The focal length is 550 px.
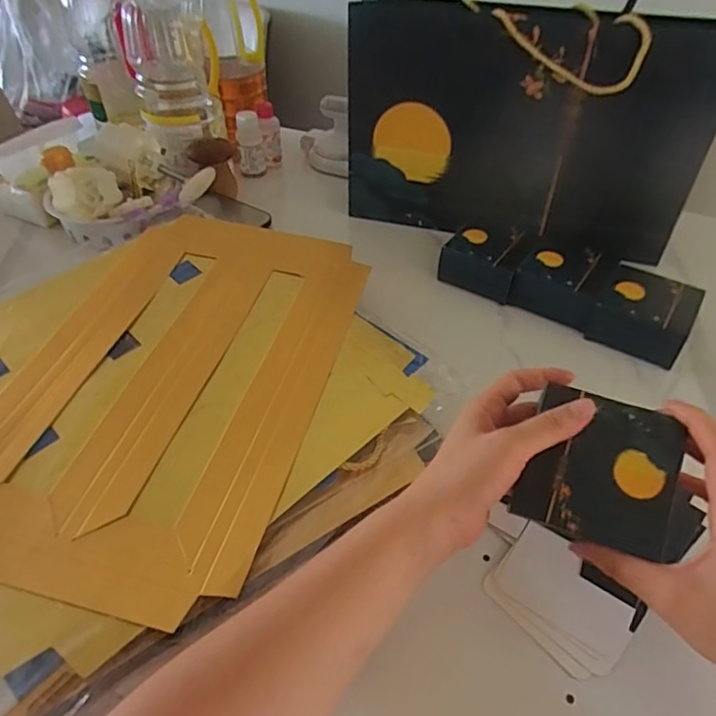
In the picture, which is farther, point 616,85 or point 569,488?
point 616,85

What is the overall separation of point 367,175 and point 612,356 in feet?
1.154

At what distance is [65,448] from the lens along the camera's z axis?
42.2cm

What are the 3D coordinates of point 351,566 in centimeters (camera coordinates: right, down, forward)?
(-0.4, 12.0, 31.5)

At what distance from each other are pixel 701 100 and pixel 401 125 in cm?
29.9

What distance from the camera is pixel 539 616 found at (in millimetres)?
366

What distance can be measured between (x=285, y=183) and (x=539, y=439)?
0.637 m

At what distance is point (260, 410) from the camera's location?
0.448m

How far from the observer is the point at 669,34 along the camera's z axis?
51.5 cm

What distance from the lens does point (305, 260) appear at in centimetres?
57.2

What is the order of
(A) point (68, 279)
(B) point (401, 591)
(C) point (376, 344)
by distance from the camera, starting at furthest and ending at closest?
(A) point (68, 279) → (C) point (376, 344) → (B) point (401, 591)

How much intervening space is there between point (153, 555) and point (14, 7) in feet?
4.055

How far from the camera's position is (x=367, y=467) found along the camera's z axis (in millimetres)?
425

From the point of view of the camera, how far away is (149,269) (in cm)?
56.0

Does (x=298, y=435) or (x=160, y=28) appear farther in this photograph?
(x=160, y=28)

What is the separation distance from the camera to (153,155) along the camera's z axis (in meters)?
0.677

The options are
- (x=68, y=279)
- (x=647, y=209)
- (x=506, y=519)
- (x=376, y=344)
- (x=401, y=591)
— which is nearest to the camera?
(x=401, y=591)

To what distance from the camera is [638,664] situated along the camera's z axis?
34.3 centimetres

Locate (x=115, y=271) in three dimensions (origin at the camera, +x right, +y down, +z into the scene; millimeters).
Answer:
(-247, -89, 562)

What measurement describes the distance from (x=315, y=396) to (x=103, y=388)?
0.581 ft

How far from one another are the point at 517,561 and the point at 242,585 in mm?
192

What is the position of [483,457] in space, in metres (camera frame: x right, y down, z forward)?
(0.074, 0.059, 0.324)

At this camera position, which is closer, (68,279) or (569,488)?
(569,488)
